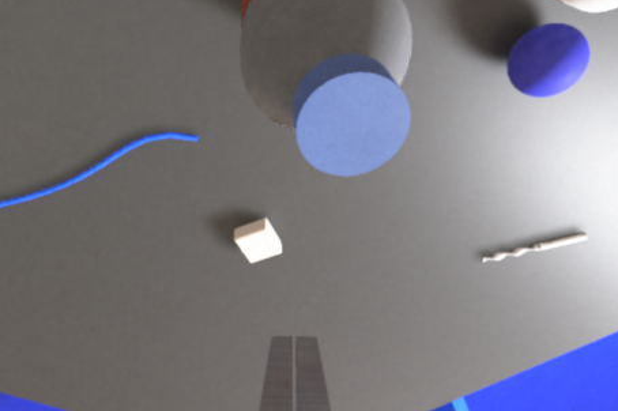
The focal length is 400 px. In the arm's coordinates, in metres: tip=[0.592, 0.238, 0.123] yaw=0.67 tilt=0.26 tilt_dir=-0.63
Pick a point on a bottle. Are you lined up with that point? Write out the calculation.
Bottle: at (313, 29)
Spot straight below the gripper: (272, 104)
Gap right in the picture ≈ 0.009 m
Gap up in the picture ≈ 0.089 m
Picture right, in the arm's axes = (cos(yaw), sin(yaw)) = (cos(0.67), sin(0.67)) = (0.784, 0.621)
Picture up, in the arm's axes = (-sin(yaw), cos(yaw)) = (-0.621, 0.784)
Move = gap right × picture right + gap up × picture up = 0.009 × (0.784, 0.621) + 0.089 × (-0.621, 0.784) = (-0.048, 0.075) m
Target = tip + move = (0.592, 0.238) + (-0.048, 0.075) = (0.544, 0.313) m
Distance to move = √((-0.048)² + 0.075²) = 0.089 m
Lined up (within 0.02 m)? 0.089 ≥ 0.02, so no
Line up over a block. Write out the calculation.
Block: at (257, 240)
Spot straight below the gripper: (272, 104)
Gap right in the picture ≈ -0.017 m
Gap up in the picture ≈ -0.114 m
Picture right, in the arm's axes = (cos(yaw), sin(yaw)) = (cos(0.67), sin(0.67)) = (0.784, 0.621)
Picture up, in the arm's axes = (-sin(yaw), cos(yaw)) = (-0.621, 0.784)
Move = gap right × picture right + gap up × picture up = -0.017 × (0.784, 0.621) + (-0.114) × (-0.621, 0.784) = (0.057, -0.100) m
Target = tip + move = (0.592, 0.238) + (0.057, -0.100) = (0.649, 0.138) m
Distance to move = √(0.057² + (-0.100)²) = 0.115 m
Lined up already (within 0.02 m)? 0.115 ≥ 0.02, so no
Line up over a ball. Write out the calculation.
Ball: at (547, 60)
Spot straight below the gripper: (272, 104)
Gap right in the picture ≈ 0.158 m
Gap up in the picture ≈ 0.038 m
Picture right, in the arm's axes = (cos(yaw), sin(yaw)) = (cos(0.67), sin(0.67)) = (0.784, 0.621)
Picture up, in the arm's axes = (-sin(yaw), cos(yaw)) = (-0.621, 0.784)
Move = gap right × picture right + gap up × picture up = 0.158 × (0.784, 0.621) + 0.038 × (-0.621, 0.784) = (0.100, 0.128) m
Target = tip + move = (0.592, 0.238) + (0.100, 0.128) = (0.692, 0.366) m
Distance to move = √(0.100² + 0.128²) = 0.162 m
Lined up already (within 0.02 m)? 0.162 ≥ 0.02, so no
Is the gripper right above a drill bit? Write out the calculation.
Drill bit: at (538, 245)
Spot straight below the gripper: (272, 104)
Gap right in the picture ≈ 0.248 m
Gap up in the picture ≈ -0.152 m
Picture right, in the arm's axes = (cos(yaw), sin(yaw)) = (cos(0.67), sin(0.67)) = (0.784, 0.621)
Picture up, in the arm's axes = (-sin(yaw), cos(yaw)) = (-0.621, 0.784)
Move = gap right × picture right + gap up × picture up = 0.248 × (0.784, 0.621) + (-0.152) × (-0.621, 0.784) = (0.289, 0.035) m
Target = tip + move = (0.592, 0.238) + (0.289, 0.035) = (0.881, 0.273) m
Distance to move = √(0.289² + 0.035²) = 0.291 m
Lined up (within 0.02 m)? 0.291 ≥ 0.02, so no
